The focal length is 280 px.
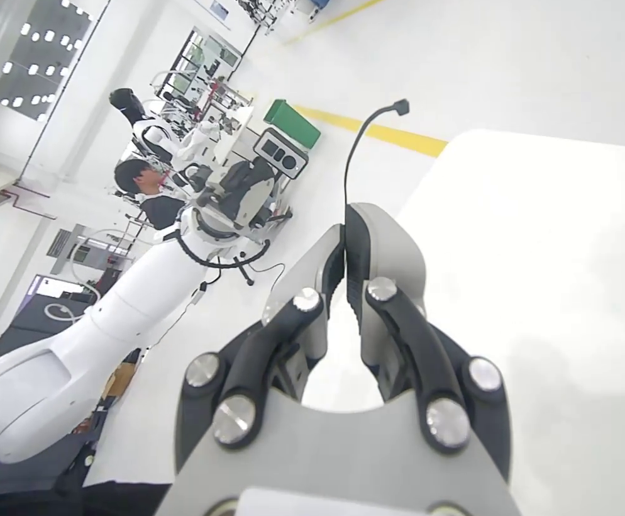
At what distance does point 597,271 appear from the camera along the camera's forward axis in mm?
262

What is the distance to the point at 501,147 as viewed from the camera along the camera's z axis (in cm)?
38.2

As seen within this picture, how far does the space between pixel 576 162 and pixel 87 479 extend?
5.519m

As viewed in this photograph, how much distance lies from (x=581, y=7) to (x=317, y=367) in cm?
177.2

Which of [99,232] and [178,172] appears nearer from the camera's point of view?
[178,172]

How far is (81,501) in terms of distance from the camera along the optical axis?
2.391ft

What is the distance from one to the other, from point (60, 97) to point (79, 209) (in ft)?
8.268

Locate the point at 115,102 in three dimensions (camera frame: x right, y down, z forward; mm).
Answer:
(-1513, -1223, 2222)

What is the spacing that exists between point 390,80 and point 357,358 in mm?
2168

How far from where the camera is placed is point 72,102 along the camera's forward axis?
650.9cm

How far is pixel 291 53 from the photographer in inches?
183.28

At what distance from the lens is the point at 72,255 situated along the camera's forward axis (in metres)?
7.096

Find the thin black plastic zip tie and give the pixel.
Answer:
(349,162)

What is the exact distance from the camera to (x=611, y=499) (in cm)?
22.4

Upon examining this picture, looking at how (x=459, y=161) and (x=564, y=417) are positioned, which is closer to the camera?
(x=564, y=417)

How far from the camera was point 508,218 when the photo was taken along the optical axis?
0.346 metres

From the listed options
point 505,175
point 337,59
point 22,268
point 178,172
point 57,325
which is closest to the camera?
point 505,175

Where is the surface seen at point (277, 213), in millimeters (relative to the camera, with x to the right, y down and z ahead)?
(-289, -418, 2508)

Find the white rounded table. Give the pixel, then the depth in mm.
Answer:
(576,237), 282 mm
